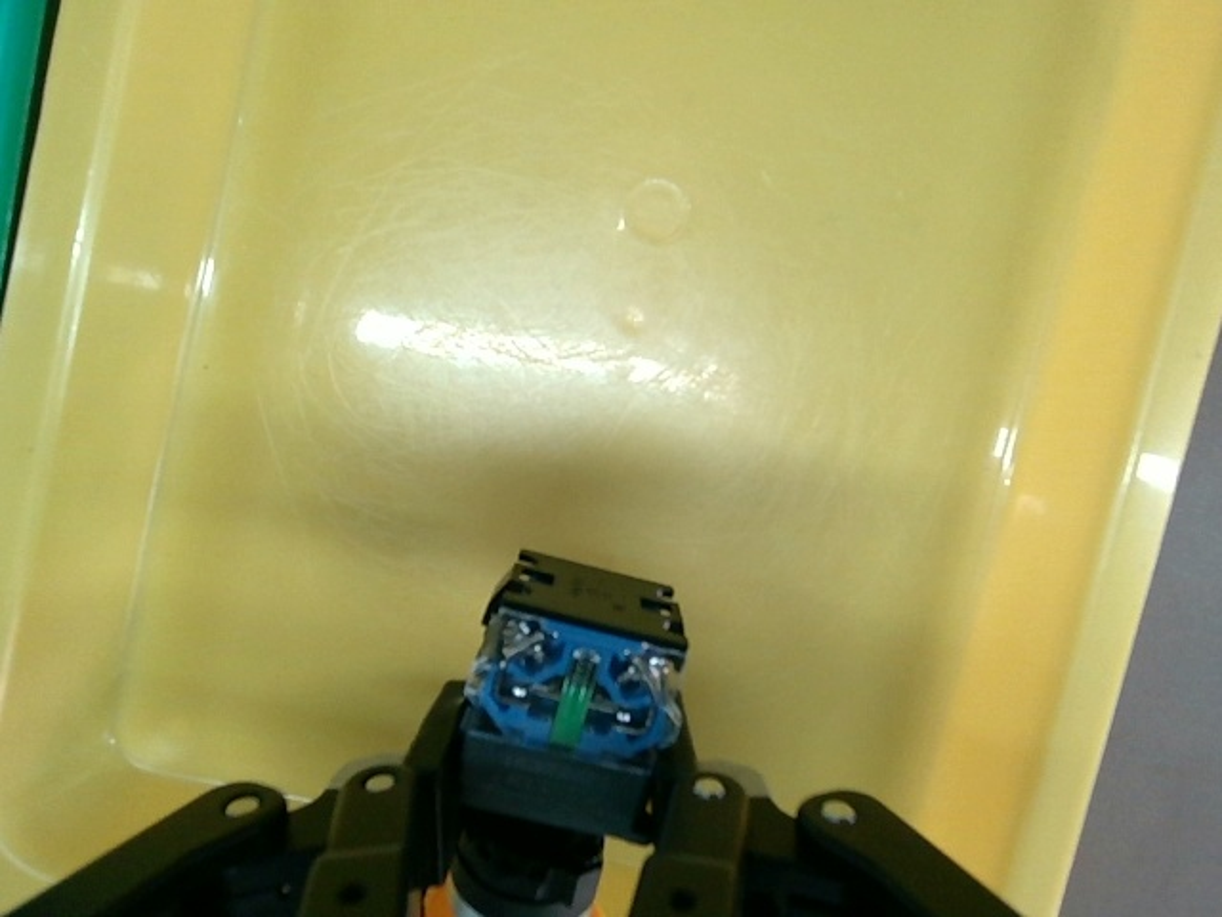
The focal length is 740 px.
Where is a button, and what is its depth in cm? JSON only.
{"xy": [571, 692], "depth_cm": 13.1}
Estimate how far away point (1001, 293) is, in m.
0.196
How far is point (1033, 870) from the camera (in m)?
0.181
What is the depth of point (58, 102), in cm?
15.4
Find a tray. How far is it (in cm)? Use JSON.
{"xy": [631, 325], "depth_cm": 19.1}
